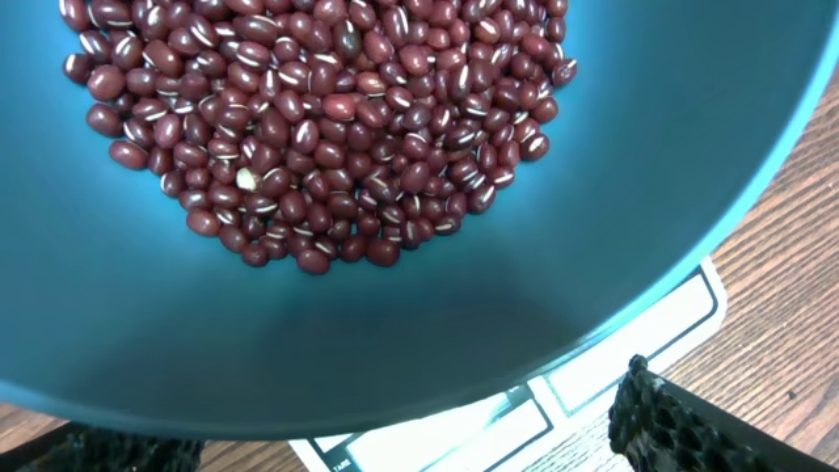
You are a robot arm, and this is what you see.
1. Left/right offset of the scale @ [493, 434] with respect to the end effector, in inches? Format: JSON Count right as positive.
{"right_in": 1.0}
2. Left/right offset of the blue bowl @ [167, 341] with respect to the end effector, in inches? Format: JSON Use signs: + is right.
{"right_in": -1.6}
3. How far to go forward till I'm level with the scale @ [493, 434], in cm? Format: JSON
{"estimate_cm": 2.9}
